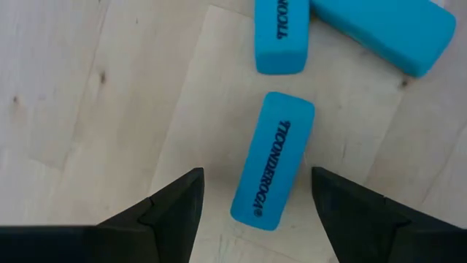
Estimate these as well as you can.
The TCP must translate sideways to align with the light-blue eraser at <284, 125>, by 9 millimetres to the right.
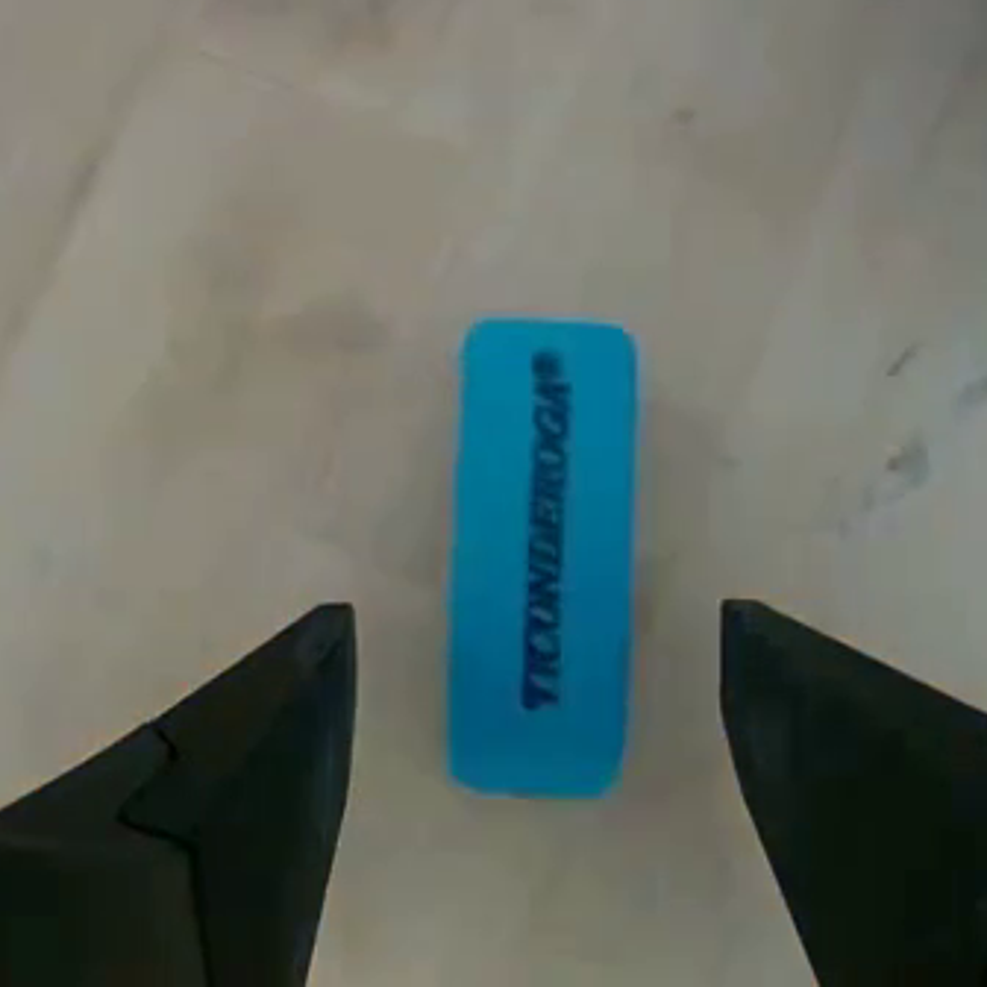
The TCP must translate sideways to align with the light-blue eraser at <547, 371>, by 2 millimetres to the right.
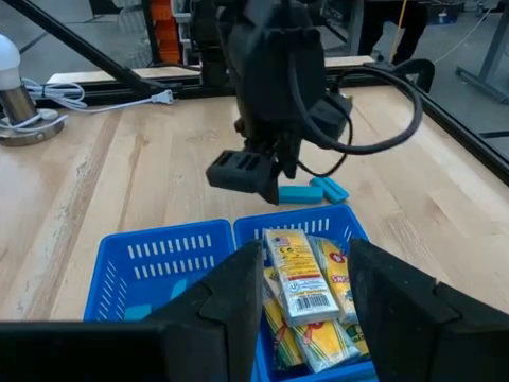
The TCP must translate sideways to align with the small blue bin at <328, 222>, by 45 millimetres to the right.
